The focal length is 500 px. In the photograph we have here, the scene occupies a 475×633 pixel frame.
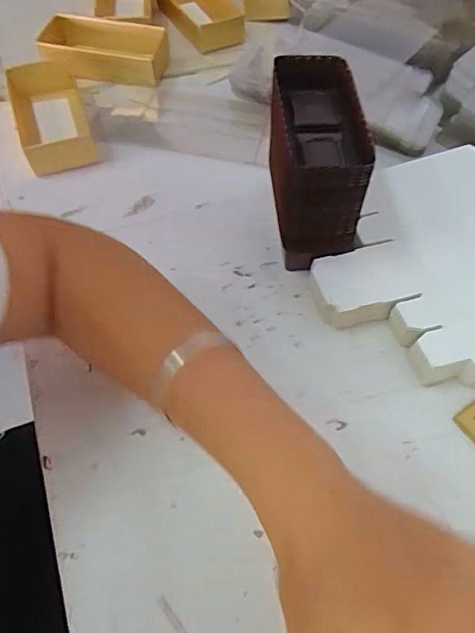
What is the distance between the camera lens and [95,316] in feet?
0.939

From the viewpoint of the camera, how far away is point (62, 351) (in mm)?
370

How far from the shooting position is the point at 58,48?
0.515 m

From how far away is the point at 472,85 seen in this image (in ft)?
1.482

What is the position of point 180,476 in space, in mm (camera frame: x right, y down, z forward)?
(-34, 100, 319)

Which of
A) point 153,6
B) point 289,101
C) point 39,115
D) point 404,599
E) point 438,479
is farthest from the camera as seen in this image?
point 153,6

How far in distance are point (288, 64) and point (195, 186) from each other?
13.2cm

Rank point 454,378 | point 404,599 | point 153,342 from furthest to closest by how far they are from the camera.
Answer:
point 454,378, point 153,342, point 404,599

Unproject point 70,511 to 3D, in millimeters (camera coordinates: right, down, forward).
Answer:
(-98, 116, 312)

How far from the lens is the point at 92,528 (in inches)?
12.08

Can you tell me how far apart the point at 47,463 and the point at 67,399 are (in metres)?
0.043

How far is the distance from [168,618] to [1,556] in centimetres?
22.1

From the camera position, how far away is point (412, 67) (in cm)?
47.7

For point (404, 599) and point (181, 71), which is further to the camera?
point (181, 71)

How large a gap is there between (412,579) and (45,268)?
0.237 m

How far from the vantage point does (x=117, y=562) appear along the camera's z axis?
0.975ft

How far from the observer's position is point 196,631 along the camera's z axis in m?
0.276

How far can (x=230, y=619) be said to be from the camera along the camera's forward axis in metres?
0.277

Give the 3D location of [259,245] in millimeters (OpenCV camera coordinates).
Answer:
(20, -59, 416)

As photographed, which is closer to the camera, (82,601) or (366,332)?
(82,601)

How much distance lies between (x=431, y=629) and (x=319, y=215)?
0.252 metres

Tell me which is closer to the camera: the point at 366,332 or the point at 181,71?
the point at 366,332

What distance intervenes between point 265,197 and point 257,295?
10.4 cm
